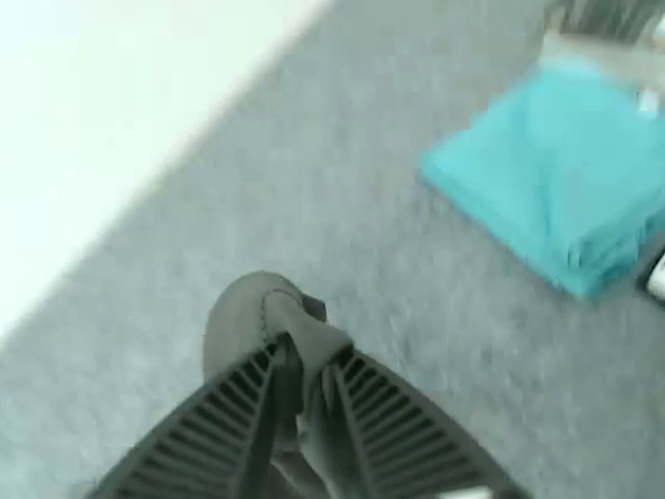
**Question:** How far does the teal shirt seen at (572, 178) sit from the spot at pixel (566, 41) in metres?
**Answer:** 0.174 meters

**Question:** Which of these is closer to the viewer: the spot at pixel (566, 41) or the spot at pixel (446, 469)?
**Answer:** The spot at pixel (446, 469)

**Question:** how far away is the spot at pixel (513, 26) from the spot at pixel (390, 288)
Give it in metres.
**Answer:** 0.292 meters

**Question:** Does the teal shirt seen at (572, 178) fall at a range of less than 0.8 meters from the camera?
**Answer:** Yes

